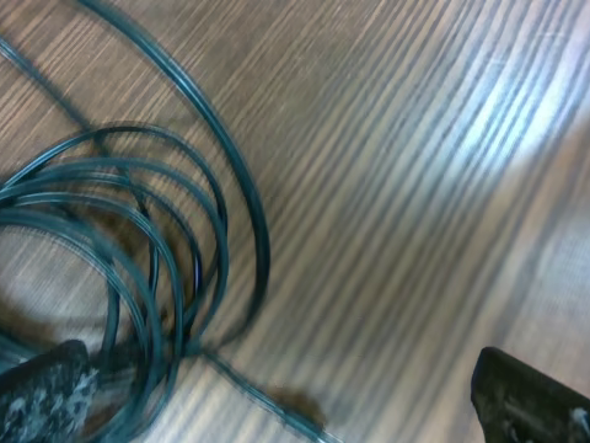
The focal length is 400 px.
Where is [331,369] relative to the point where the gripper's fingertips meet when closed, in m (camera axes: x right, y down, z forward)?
(0.019, 0.033, 0.083)

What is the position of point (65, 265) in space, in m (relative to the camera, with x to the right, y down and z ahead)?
(-0.090, 0.017, 0.154)

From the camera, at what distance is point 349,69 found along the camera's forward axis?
0.642 ft

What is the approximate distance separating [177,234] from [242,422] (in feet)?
0.274

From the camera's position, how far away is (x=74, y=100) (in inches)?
6.33

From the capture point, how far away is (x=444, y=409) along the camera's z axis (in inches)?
7.54

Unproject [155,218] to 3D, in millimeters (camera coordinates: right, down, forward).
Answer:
(-58, -1, 164)

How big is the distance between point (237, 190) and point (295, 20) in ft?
0.289

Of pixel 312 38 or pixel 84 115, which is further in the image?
pixel 312 38

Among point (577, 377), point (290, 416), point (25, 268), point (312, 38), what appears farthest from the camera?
point (577, 377)

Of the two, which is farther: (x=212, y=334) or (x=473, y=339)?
(x=473, y=339)

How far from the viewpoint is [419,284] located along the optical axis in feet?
0.638

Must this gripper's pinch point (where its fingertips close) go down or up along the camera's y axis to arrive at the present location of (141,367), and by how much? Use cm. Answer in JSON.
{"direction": "down", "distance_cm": 2.3}

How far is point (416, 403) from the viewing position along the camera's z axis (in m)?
0.188

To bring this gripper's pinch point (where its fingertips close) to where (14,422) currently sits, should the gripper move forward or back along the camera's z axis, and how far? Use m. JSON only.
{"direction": "back", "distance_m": 0.027}

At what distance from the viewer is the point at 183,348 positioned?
6.39 inches

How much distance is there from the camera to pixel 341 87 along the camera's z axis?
19.4cm

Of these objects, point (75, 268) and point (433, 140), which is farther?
point (433, 140)

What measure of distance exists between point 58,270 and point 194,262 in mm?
52

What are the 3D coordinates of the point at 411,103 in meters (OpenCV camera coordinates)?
(0.059, -0.060, 0.203)

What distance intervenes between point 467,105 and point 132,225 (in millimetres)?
178

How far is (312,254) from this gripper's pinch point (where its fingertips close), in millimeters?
89

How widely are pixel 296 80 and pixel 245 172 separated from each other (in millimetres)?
52

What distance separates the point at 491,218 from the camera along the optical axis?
0.687 feet

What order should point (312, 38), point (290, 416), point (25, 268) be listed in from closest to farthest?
point (25, 268), point (290, 416), point (312, 38)

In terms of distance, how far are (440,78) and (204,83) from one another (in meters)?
0.122

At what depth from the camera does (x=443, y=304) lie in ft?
0.645
